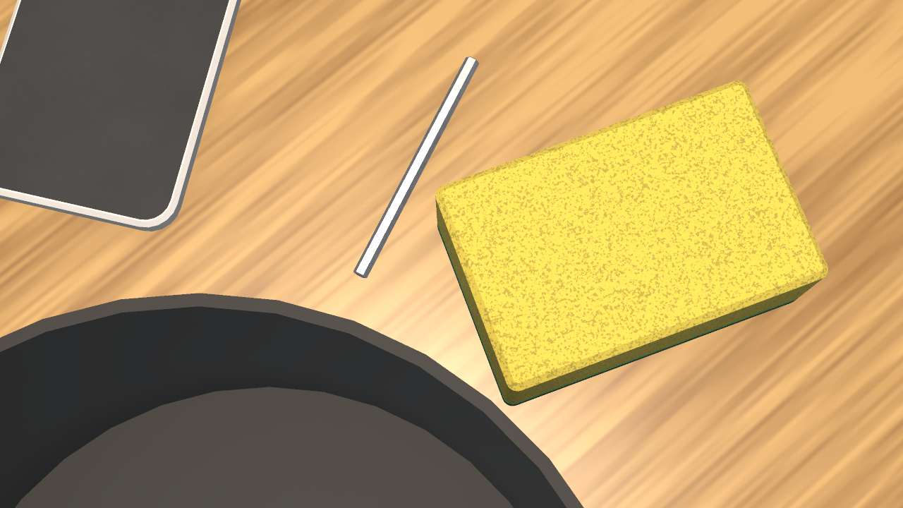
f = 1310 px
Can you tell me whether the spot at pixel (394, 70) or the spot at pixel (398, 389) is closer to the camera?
The spot at pixel (398, 389)
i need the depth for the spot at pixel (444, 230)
Approximately 38.8 centimetres
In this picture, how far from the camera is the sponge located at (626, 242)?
Approximately 37.1 centimetres
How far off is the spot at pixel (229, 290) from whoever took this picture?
Approximately 40.7 centimetres
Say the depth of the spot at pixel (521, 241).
Approximately 37.1 centimetres
